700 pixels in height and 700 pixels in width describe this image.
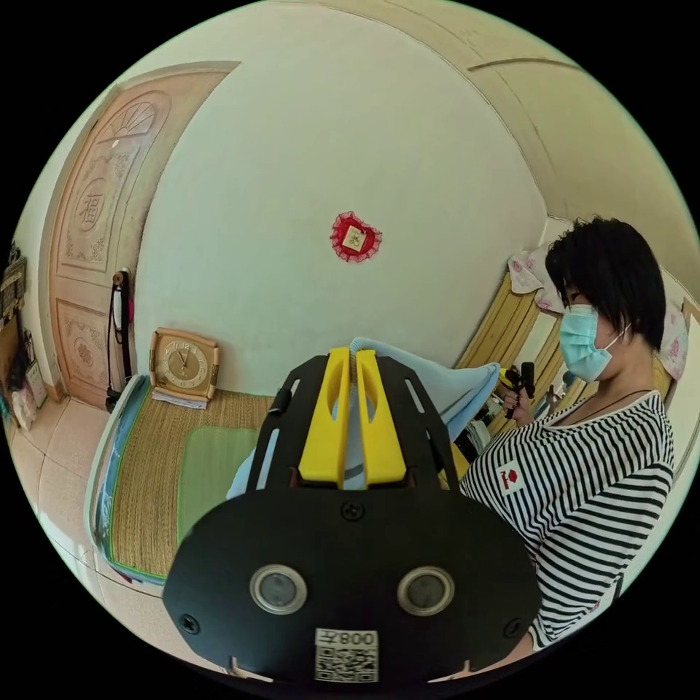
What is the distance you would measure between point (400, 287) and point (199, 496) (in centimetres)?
160.3

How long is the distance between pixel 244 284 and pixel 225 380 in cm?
61.1

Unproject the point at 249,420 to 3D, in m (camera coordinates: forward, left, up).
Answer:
(1.084, 0.594, -0.375)

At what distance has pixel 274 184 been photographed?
72.1 centimetres

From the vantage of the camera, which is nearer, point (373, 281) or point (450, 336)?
point (373, 281)

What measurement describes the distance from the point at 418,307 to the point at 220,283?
129.5cm

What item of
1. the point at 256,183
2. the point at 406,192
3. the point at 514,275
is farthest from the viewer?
the point at 514,275

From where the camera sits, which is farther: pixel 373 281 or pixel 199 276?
pixel 373 281

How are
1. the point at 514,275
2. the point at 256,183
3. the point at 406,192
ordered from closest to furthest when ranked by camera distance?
the point at 256,183 → the point at 406,192 → the point at 514,275

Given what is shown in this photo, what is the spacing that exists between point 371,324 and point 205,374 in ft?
3.559

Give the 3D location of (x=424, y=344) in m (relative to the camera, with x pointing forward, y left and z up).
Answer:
(1.715, -0.632, 0.101)

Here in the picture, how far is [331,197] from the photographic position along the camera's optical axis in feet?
2.805

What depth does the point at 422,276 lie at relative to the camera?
132.8 cm

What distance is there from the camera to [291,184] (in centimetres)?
75.0

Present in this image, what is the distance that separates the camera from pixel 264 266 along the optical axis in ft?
3.012

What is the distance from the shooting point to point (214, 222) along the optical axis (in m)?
0.701

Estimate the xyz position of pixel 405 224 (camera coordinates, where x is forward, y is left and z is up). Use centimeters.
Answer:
(107.7, -32.8, 79.7)

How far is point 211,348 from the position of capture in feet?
3.155

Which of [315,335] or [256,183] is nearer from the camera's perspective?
[256,183]

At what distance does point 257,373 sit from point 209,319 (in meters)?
0.446

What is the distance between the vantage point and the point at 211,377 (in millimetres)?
1012

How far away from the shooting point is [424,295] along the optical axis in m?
1.426

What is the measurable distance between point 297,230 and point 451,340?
1.654m
